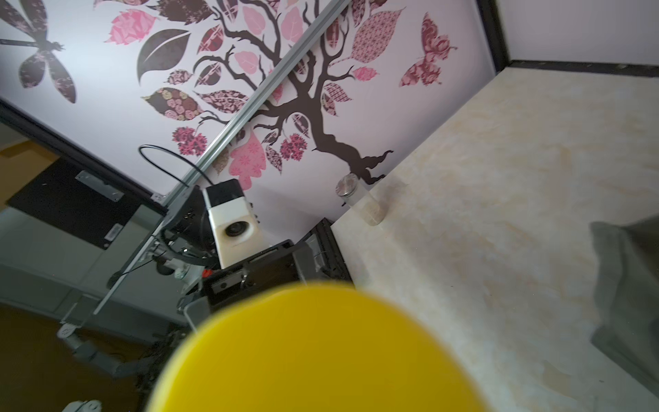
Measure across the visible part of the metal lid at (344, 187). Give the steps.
True size ~ 7.0 cm
Edge pixels: (337, 195), (356, 176)
Size in pixels = sqrt((356 - 337)**2 + (195 - 176)**2) = 27 px
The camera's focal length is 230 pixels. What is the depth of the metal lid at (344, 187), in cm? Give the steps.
Depth = focal length * true size / size in pixels = 230 * 7.0 / 27 = 59.6 cm
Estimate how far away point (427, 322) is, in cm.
45.7
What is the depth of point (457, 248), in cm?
49.5
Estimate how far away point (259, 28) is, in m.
0.547
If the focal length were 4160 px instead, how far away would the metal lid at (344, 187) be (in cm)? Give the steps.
Depth = focal length * true size / size in pixels = 4160 * 7.0 / 27 = 1078.5 cm
